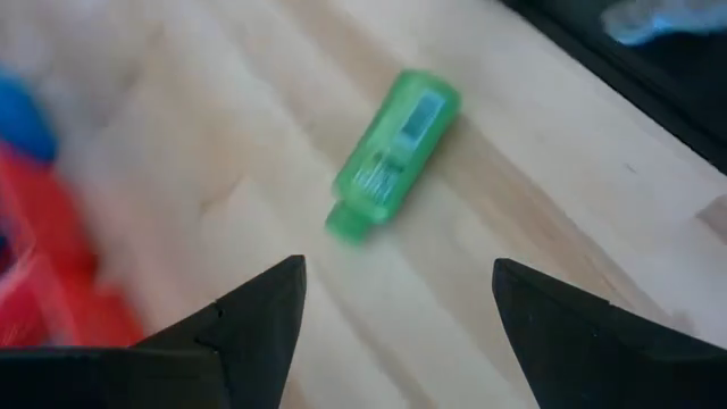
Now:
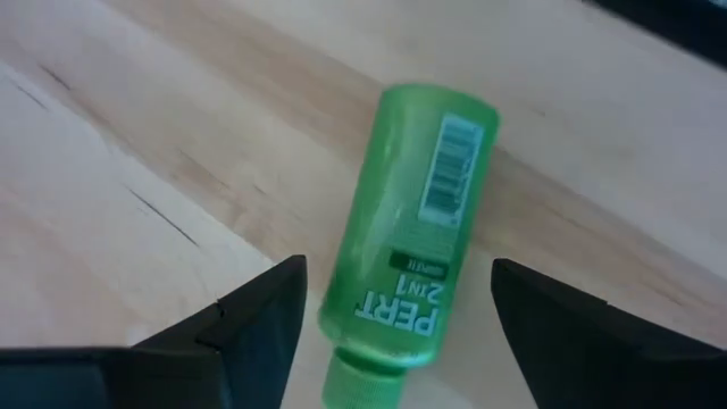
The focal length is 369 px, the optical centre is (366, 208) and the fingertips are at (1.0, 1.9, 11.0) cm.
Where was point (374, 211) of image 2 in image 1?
[374, 130]
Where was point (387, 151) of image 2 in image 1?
[389, 101]
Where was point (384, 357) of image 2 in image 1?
[361, 208]
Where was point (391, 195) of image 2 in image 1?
[384, 124]
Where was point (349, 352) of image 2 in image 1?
[344, 201]
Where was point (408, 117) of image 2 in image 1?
[408, 88]
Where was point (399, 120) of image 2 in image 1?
[403, 89]
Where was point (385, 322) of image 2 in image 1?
[363, 185]
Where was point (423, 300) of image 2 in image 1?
[386, 180]
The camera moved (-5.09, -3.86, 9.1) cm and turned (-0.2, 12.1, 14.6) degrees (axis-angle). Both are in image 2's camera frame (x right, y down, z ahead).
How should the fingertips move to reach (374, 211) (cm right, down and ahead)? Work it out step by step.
Same point in image 1: (374, 130)
Lens distortion: small
Corrected for the turn = (374, 130) rotated by (0.2, -12.1, -14.6) degrees = (275, 137)
Disparity in x = 275 - 374 = -99 px
Pixels from centre = 275 - 366 = -91 px
Depth = (focal length × move right - pixels from centre × move ahead) / disparity = (369 × (-5.09) - (-91) × 9.1) / (-99) = (-1878.21 - (-828.1)) / (-99) = -1050.11 / (-99) = 10.6 cm
Right of the camera = (x - centre x) × depth / focal length = (374 - 366) × 10.6 / 369 = 0.2 cm
Down from the camera = (y - centre y) × depth / focal length = (211 - 208) × 10.6 / 369 = 0.1 cm
Offset = (right, down, depth) - fingertips = (0.2, 0.1, 10.6) - (1.0, 1.9, 11.0) = (-0.8, -1.8, -0.4) cm
Would closing now pinch that exact spot? no
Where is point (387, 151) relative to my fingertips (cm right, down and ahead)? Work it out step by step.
Same point in image 1: (389, 101)
Lens distortion: small
Corrected for the turn = (389, 101) rotated by (0.2, -12.1, -14.6) degrees = (283, 105)
Disparity in x = 283 - 387 = -104 px
Pixels from centre = 283 - 366 = -83 px
Depth = (focal length × move right - pixels from centre × move ahead) / disparity = (369 × (-5.09) - (-83) × 9.1) / (-104) = (-1878.21 - (-755.3)) / (-104) = -1122.91 / (-104) = 10.8 cm
Right of the camera = (x - centre x) × depth / focal length = (387 - 366) × 10.8 / 369 = 0.6 cm
Down from the camera = (y - centre y) × depth / focal length = (151 - 208) × 10.8 / 369 = -1.7 cm
Offset = (right, down, depth) - fingertips = (0.6, -1.7, 10.8) - (1.0, 1.9, 11.0) = (-0.4, -3.6, -0.2) cm
Would closing now pinch that exact spot? no
